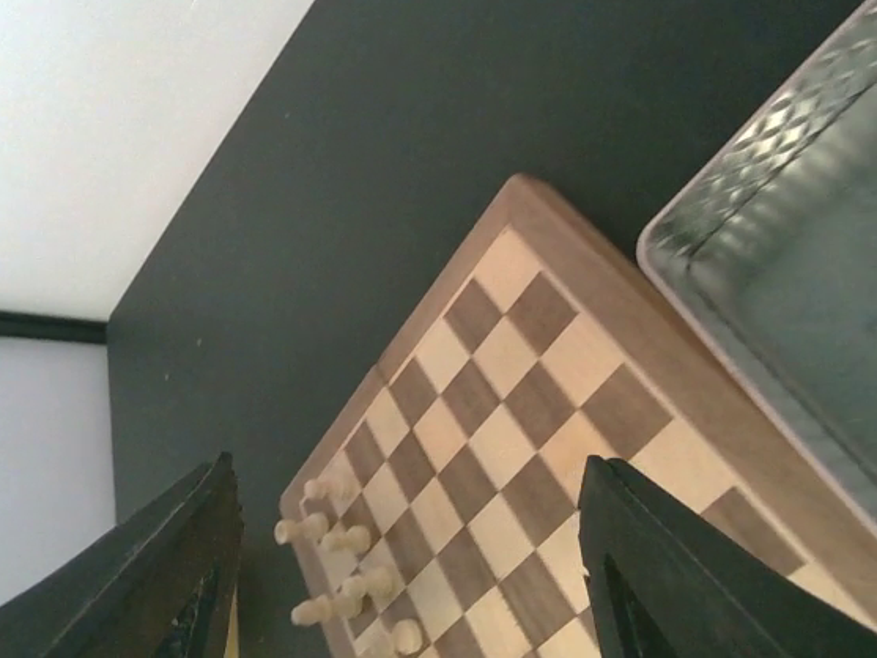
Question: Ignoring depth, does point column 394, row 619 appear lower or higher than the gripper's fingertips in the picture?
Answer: Lower

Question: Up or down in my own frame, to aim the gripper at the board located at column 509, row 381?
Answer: Down

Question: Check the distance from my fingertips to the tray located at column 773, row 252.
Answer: 21.0 cm

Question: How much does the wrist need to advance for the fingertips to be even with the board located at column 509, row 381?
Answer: 17.9 cm

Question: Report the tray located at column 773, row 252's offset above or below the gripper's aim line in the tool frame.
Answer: 2.2 cm down

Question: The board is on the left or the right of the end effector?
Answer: Right

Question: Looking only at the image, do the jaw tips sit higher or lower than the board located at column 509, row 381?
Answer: Lower

